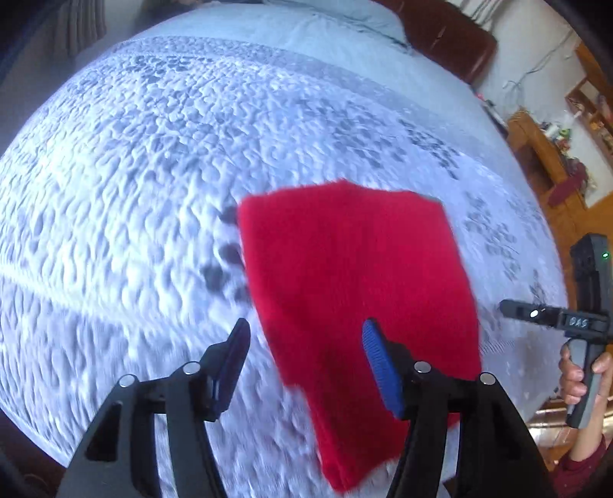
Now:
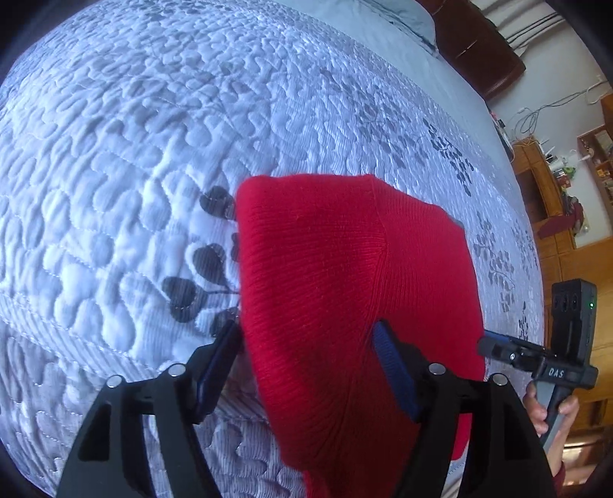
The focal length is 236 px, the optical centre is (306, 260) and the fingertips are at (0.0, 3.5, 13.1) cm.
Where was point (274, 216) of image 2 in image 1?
[265, 224]
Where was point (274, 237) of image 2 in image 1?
[268, 241]
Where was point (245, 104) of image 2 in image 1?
[239, 144]
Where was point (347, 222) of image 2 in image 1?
[325, 222]
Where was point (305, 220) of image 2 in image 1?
[291, 224]
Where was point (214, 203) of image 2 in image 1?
[229, 217]
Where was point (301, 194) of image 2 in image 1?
[285, 205]
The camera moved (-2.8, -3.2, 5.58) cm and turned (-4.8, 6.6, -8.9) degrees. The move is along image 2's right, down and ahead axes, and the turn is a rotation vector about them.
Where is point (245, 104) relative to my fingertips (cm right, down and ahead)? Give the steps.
In image 1: (239, 144)
Lens distortion: too large to triangulate
Depth by eye ~ 16.5 cm
Right of the camera ~ -5.2 cm
Down from the camera ~ -13.4 cm
Offset = (right, down, depth) - fingertips = (-5.2, -13.4, 16.5) - (0.0, 3.5, 13.1) = (-5.2, -16.9, 3.4) cm
Between the fingers? no
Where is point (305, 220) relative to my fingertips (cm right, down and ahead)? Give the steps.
In image 1: (291, 224)
Lens distortion: small
Without the rotation = (291, 224) rotated by (4.8, -6.6, 8.9) degrees = (271, 199)
Parallax in x = 271 - 305 = -34 px
Pixels from centre = 271 - 306 = -35 px
Depth = (focal length * move right - pixels from centre * move ahead) / parallax = (236 * (-2.8) - (-35) * 5.58) / (-34) = (-660.8 - (-195.3)) / (-34) = -465.5 / (-34) = 13.7 cm
Right of the camera = (x - centre x) * depth / focal length = (305 - 306) * 13.7 / 236 = -0.1 cm
Down from the camera = (y - centre y) * depth / focal length = (220 - 260) * 13.7 / 236 = -2.3 cm
Offset = (right, down, depth) - fingertips = (-0.1, -2.3, 13.7) - (0.0, 3.5, 13.1) = (-0.1, -5.8, 0.6) cm
Between the fingers? no
